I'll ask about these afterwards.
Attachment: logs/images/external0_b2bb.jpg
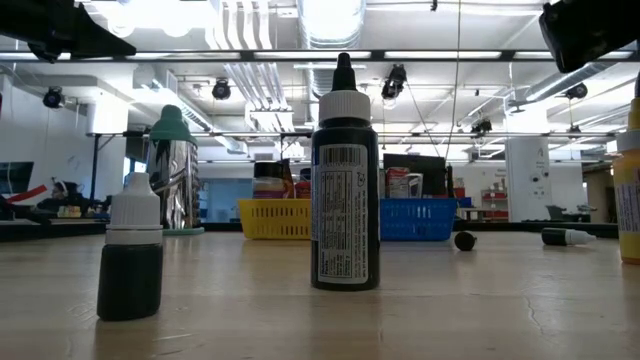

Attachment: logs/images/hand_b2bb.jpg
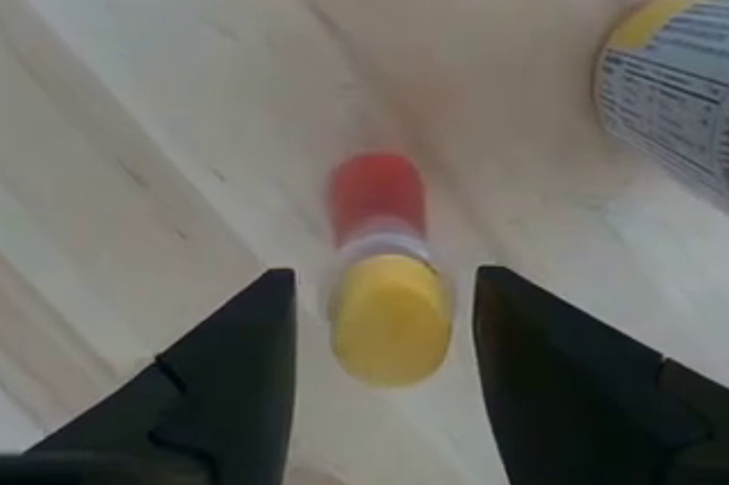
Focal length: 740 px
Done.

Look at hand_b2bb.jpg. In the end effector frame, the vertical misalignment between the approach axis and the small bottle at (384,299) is 0.7 cm up.
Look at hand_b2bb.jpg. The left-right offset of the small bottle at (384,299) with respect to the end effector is 0.4 cm to the left.
